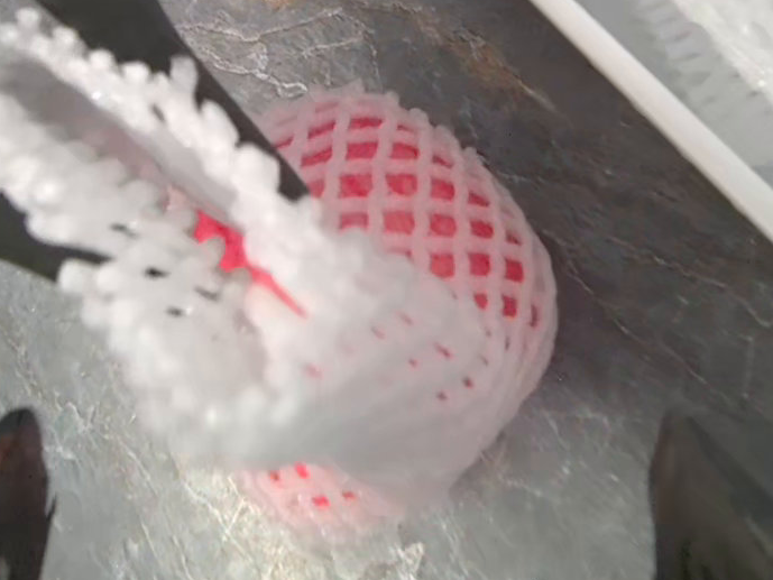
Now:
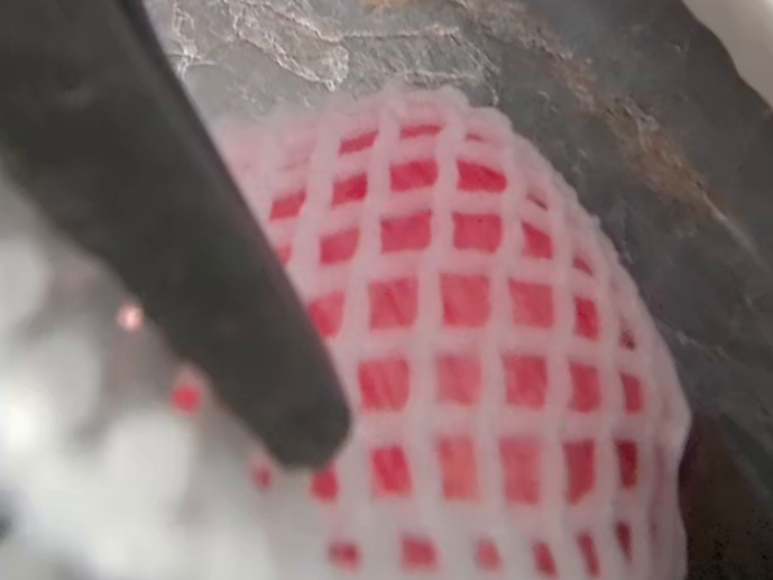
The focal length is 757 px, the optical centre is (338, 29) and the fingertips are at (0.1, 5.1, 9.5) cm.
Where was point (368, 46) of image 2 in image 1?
[279, 37]
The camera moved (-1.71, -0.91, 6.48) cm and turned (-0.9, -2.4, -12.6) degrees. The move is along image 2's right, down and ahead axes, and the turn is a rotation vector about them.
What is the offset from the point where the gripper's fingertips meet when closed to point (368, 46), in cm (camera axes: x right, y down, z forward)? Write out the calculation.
In image 1: (279, 37)
Lens distortion: small
Without the rotation = (279, 37) rotated by (0.9, 2.4, 12.6) degrees = (312, 16)
Parallax in x = 312 − 368 = -56 px
Pixels from centre = 312 − 338 = -26 px
Depth = (focal length × move right − pixels from centre × move ahead) ÷ parallax = (757 × (-1.71) − (-26) × 6.48) ÷ (-56) = (-1294.47 − (-168.48)) ÷ (-56) = -1125.99 ÷ (-56) = 20.1 cm
Right of the camera = (x − centre x) × depth ÷ focal length = (368 − 338) × 20.1 ÷ 757 = 0.8 cm
Down from the camera = (y − centre y) × depth ÷ focal length = (46 − 29) × 20.1 ÷ 757 = 0.5 cm
From the fingertips = (right, down, depth) − fingertips = (0.8, 0.5, 20.1) − (0.1, 5.1, 9.5) = (0.7, -4.6, 10.6) cm
Would closing now pinch that exact spot? no
